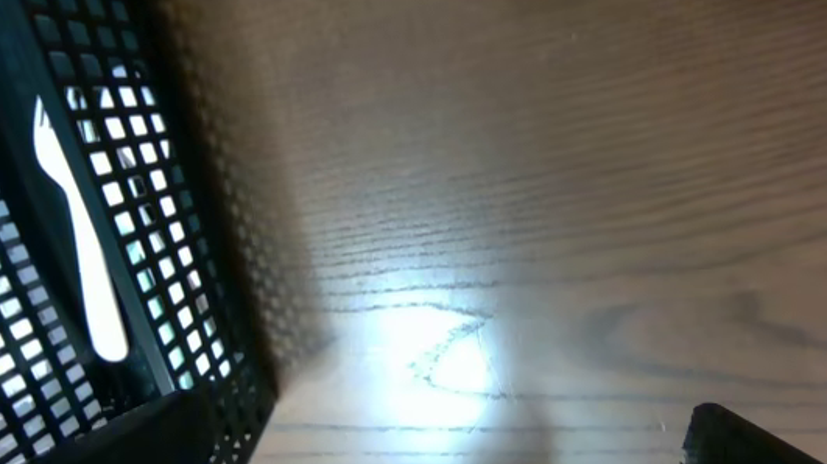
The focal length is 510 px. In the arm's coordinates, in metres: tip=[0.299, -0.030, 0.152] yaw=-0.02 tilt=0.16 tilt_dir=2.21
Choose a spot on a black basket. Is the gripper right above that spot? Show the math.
Black basket: pixel (55, 64)
Spot straight below the gripper: (479, 223)
Gap right in the image ≈ -0.148 m
Gap up in the image ≈ 0.071 m
Image right, in the arm's axes = (cos(yaw), sin(yaw)) = (cos(-0.02), sin(-0.02)) = (1.000, -0.020)
Image up, in the arm's axes = (-sin(yaw), cos(yaw)) = (0.020, 1.000)
Move = gap right · image right + gap up · image up = -0.148 · (1.000, -0.020) + 0.071 · (0.020, 1.000) = (-0.147, 0.074) m
New position = tip + move = (0.299, -0.030) + (-0.147, 0.074) = (0.152, 0.044) m
Length of the move = √((-0.147)² + 0.074²) = 0.165 m
Lined up (within 0.02 m)? 0.165 ≥ 0.02, so no
